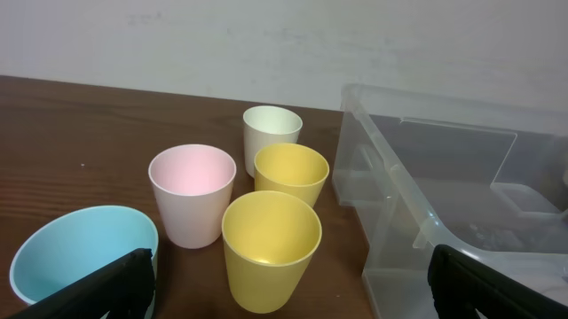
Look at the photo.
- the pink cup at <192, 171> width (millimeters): 67
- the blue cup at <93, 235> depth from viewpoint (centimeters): 20.8
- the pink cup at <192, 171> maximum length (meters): 0.098
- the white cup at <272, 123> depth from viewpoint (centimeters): 39.0
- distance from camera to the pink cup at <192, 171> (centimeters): 29.5
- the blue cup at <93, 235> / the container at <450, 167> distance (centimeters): 46.4
